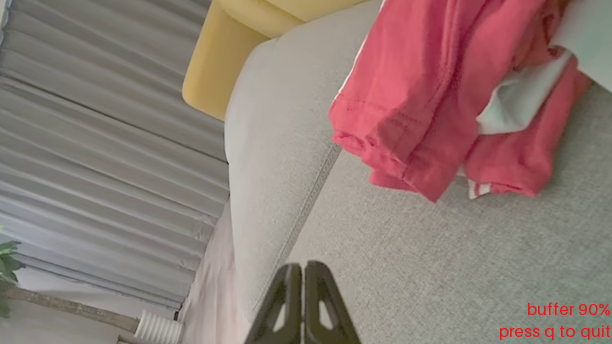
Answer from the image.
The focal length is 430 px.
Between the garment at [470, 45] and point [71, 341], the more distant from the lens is point [71, 341].
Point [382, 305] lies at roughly 0.23 meters from the camera.
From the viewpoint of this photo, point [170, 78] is 3.51 meters away.
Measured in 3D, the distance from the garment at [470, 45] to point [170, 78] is 3.60 meters.
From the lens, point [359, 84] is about 0.22 meters away.
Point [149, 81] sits 3.49 meters from the camera.
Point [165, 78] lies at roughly 3.51 meters from the camera.
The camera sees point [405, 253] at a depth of 0.23 meters.
